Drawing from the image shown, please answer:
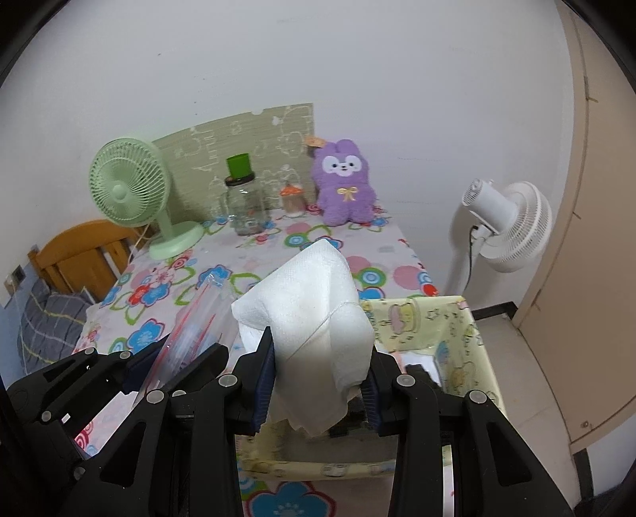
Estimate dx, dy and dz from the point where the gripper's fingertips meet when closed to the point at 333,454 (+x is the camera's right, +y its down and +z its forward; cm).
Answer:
(1.6, 13.9, 6.0)

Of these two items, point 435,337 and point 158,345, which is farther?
point 435,337

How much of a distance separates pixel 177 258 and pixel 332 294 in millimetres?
537

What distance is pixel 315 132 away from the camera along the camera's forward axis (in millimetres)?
548

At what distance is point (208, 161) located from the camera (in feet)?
1.859

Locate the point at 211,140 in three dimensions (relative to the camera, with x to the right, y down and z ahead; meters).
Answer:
(-0.275, -0.345, 0.533)

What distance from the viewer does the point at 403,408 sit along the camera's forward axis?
2.68 inches

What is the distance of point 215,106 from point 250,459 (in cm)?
68.2

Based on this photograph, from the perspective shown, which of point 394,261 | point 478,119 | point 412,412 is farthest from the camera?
point 478,119

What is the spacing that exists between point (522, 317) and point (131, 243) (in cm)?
181.1

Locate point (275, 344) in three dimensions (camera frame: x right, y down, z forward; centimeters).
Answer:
(-1.8, 3.2, 10.5)

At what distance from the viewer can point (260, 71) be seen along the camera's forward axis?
1.427ft

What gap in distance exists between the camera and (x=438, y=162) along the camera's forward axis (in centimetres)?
60.0

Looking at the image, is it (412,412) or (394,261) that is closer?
(412,412)

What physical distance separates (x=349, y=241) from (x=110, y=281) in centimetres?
94.9

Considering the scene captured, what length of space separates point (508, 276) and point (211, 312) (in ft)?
4.135

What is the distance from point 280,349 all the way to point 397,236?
1.468ft

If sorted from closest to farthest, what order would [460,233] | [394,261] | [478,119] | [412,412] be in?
1. [412,412]
2. [394,261]
3. [478,119]
4. [460,233]

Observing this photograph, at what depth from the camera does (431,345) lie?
9.91 inches

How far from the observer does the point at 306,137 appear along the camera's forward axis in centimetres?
55.5

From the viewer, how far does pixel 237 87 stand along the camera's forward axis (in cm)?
45.4

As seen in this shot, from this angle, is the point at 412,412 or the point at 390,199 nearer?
the point at 412,412

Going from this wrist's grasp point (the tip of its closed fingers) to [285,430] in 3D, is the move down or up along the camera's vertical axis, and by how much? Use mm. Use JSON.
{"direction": "down", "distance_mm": 119}

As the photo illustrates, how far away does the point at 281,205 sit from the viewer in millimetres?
666

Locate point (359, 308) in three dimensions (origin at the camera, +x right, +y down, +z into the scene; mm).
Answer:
(17, 15, 98)

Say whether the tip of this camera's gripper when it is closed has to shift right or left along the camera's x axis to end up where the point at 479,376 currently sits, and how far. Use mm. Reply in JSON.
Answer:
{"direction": "right", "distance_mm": 135}

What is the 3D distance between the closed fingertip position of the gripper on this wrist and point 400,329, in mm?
138
